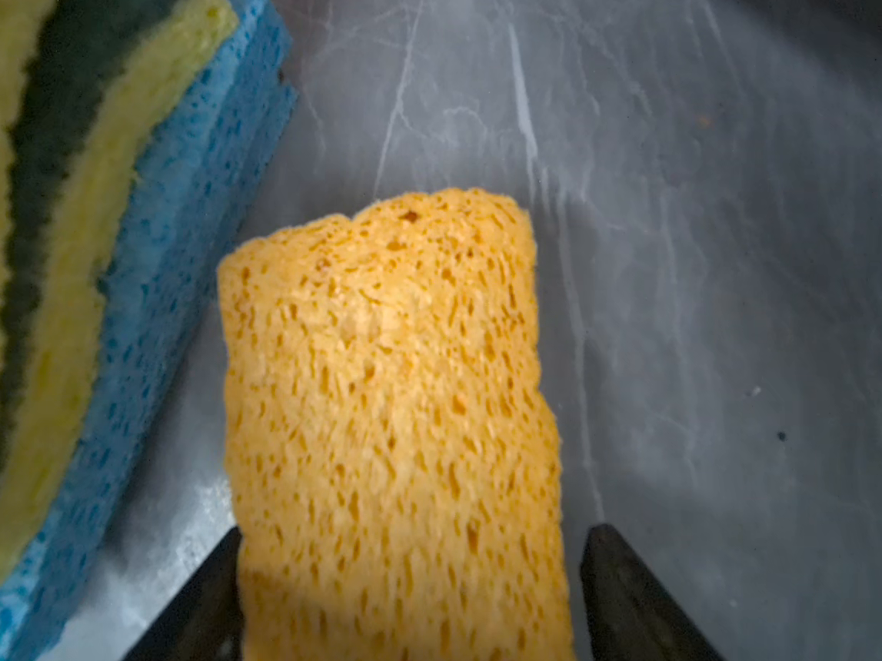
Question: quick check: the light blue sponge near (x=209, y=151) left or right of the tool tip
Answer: left

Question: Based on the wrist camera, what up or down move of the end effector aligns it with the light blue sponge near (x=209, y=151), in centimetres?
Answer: 6.1 cm up

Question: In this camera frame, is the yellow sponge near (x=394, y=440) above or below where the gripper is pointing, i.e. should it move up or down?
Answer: up

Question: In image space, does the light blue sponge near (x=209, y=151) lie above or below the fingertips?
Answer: above

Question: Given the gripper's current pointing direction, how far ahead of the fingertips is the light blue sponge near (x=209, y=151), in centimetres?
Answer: about 3.2 cm

